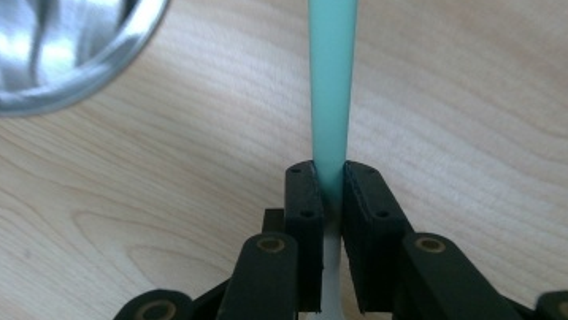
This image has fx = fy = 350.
- Is the plastic utensil @ (x=332, y=73) more distant from the camera than 3.6 centimeters? Answer yes or no.
- Yes
- Point (x=511, y=222) — depth? (Unit: cm)
- 13.6 centimeters
- what depth is point (x=49, y=80) at
(Unit: cm)
- 15.4 centimeters
- What's the range from the camera to point (x=502, y=22)? (Unit: cm)
- 13.9 centimeters
- Distance of point (x=13, y=108) from the lens? (Unit: cm)
- 15.5 centimeters
- What is the depth value of point (x=489, y=235)? (Unit: cm)
- 13.7 centimeters
